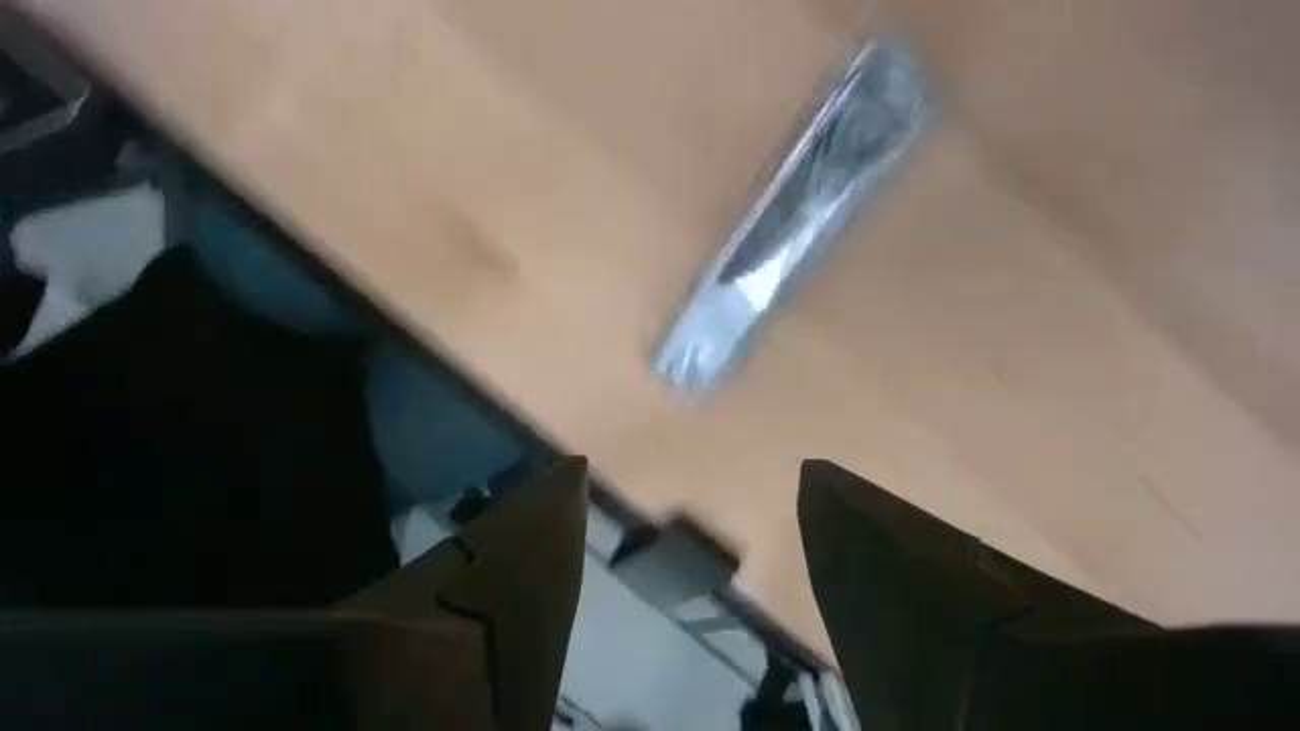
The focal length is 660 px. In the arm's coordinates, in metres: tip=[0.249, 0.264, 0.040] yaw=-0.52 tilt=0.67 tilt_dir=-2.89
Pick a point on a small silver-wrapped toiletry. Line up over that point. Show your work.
Small silver-wrapped toiletry: pixel (799, 210)
Spot straight below the gripper: (803, 322)
Error right in the picture ≈ -0.005 m
Error up in the picture ≈ 0.026 m
Picture right, in the arm's axes = (cos(yaw), sin(yaw)) = (cos(-0.52), sin(-0.52)) = (0.868, -0.497)
Picture up, in the arm's axes = (-sin(yaw), cos(yaw)) = (0.497, 0.868)
Move = error right × picture right + error up × picture up = -0.005 × (0.868, -0.497) + 0.026 × (0.497, 0.868) = (0.009, 0.025) m
Target = tip + move = (0.249, 0.264) + (0.009, 0.025) = (0.258, 0.289) m
Length of the move = √(0.009² + 0.025²) = 0.027 m
Lined up before moving (within 0.02 m)? 0.027 ≥ 0.02, so no
